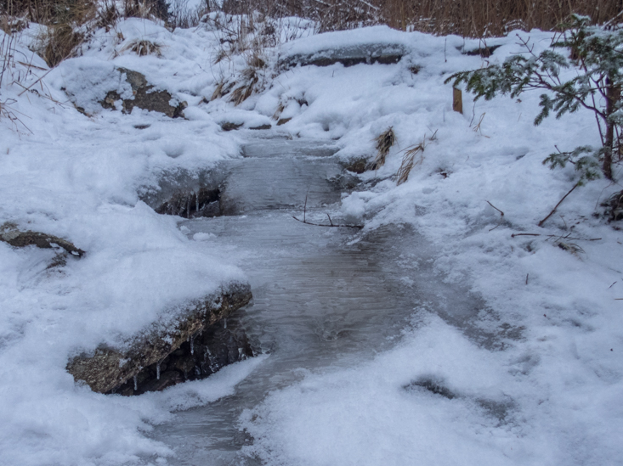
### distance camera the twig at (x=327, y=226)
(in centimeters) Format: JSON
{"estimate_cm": 261}

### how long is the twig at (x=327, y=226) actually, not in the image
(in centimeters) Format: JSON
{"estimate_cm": 33}

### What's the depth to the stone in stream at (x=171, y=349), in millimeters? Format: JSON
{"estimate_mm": 1726}

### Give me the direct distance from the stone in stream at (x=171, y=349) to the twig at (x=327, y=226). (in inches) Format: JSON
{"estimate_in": 45}

